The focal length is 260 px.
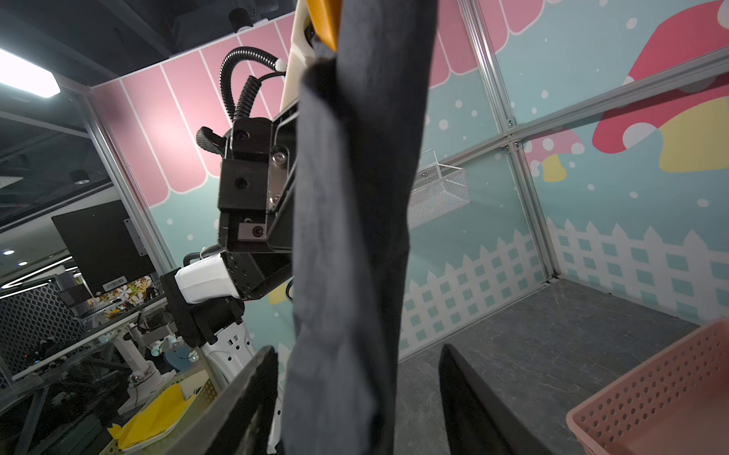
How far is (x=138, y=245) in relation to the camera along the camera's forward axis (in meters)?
0.781

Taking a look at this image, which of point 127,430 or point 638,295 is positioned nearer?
point 638,295

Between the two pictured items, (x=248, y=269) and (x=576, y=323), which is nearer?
(x=248, y=269)

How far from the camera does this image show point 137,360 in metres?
1.056

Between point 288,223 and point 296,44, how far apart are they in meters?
0.105

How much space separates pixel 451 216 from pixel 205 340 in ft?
2.184

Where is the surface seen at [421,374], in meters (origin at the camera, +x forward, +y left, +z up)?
(0.622, -0.156, -0.360)

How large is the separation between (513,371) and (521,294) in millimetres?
353

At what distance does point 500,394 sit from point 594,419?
171mm

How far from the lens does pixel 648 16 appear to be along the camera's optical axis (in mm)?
409

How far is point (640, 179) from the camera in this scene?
1.643 ft

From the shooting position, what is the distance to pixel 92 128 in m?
0.624

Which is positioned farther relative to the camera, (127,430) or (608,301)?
(127,430)

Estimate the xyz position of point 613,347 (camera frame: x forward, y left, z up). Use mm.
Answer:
(488, -490, -233)

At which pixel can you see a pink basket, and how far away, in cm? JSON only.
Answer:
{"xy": [650, 393], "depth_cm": 35.5}

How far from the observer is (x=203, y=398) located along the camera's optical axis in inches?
26.79

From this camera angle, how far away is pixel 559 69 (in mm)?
569

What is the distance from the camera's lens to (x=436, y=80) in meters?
0.734
